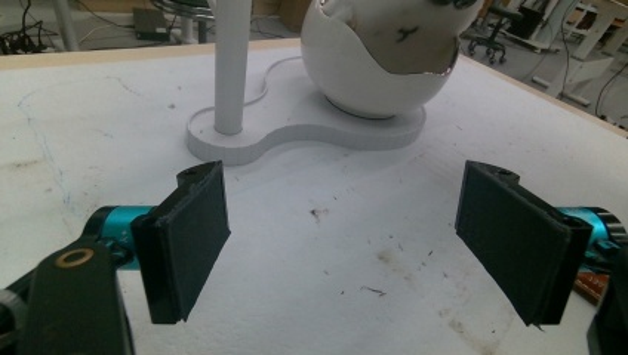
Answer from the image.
the spot at (160, 156) to the spot at (304, 182) straight line (centimeters): 10.0
farther one between the spot at (160, 156) and the spot at (45, 207): spot at (160, 156)
distance from the spot at (433, 296) to the spot at (45, 207) (centimeters): 21.6
closer to camera (the spot at (433, 296) vs the spot at (599, 195)): spot at (433, 296)
the spot at (245, 261) z-depth (centimeters): 17.1
the spot at (304, 182) depth value (centimeters): 23.0
estimated 3D distance, the spot at (599, 195) to the spot at (402, 200) (centimeters): 22.2
camera depth of the spot at (402, 200) (centimeters): 23.8
